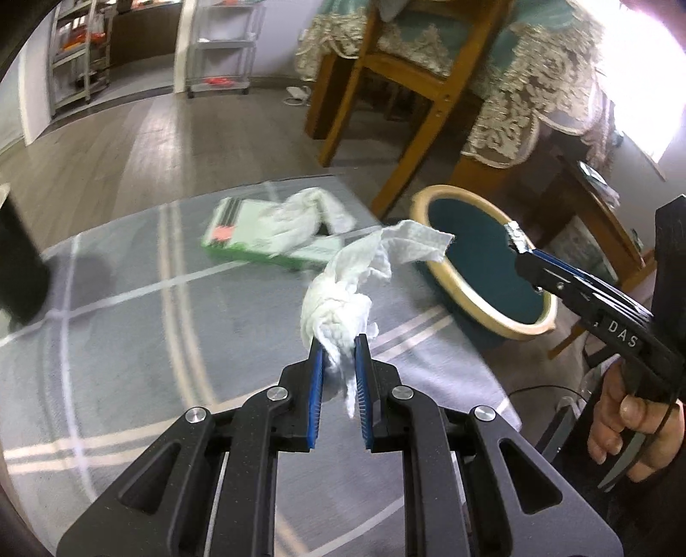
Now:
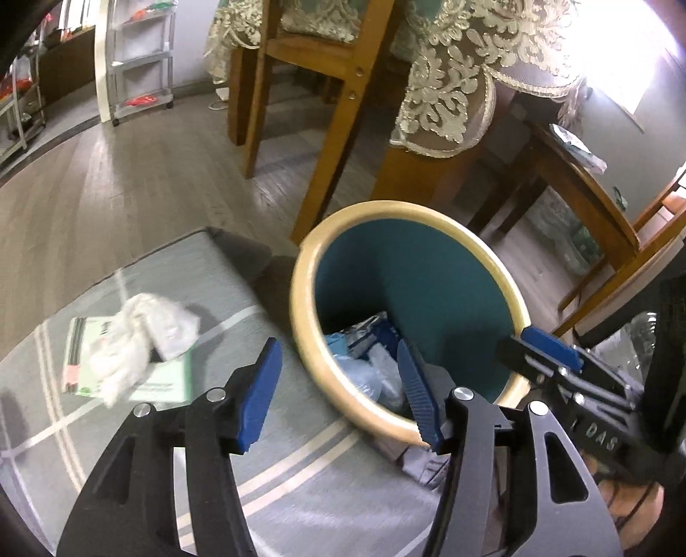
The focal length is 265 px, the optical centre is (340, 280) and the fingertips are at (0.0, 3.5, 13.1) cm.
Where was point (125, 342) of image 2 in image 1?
[299, 213]
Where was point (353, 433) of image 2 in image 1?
[449, 316]
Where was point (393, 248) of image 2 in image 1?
[460, 226]
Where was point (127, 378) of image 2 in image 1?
[297, 236]
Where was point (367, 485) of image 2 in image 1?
[459, 356]
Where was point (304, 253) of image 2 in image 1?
[420, 201]
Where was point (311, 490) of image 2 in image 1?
[425, 349]
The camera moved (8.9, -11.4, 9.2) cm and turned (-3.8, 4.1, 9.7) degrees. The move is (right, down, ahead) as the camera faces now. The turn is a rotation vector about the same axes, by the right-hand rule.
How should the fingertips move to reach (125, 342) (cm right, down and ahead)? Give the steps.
Same point in image 1: (299, 213)
Lens distortion: too large to triangulate
Depth by eye ≈ 13.8 cm
Right of the camera ≈ -15.2 cm
Down from the camera ≈ 4.4 cm
Offset = (right, down, depth) − fingertips = (-15.2, 4.4, 13.8) − (0.0, 3.5, 13.1) = (-15.2, 0.9, 0.7) cm
Between the fingers? no
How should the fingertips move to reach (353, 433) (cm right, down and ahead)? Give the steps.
Same point in image 1: (449, 316)
Lens distortion: too large to triangulate
Depth by eye ≈ 17.5 cm
Right of the camera ≈ 1.0 cm
Down from the camera ≈ 11.5 cm
Offset = (right, down, depth) − fingertips = (1.0, 11.5, 17.5) − (0.0, 3.5, 13.1) = (1.0, 8.0, 4.4) cm
Between the fingers? no
